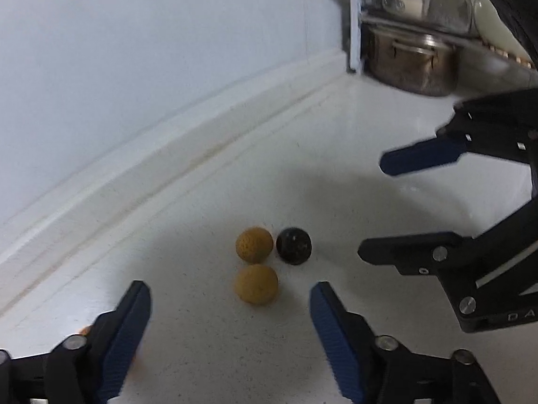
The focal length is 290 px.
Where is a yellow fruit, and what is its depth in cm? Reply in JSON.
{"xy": [255, 283], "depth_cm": 18.1}
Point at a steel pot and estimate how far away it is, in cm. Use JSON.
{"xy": [412, 62], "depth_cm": 36.7}
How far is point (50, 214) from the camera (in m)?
0.23
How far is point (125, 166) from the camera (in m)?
0.26
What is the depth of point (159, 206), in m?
0.28
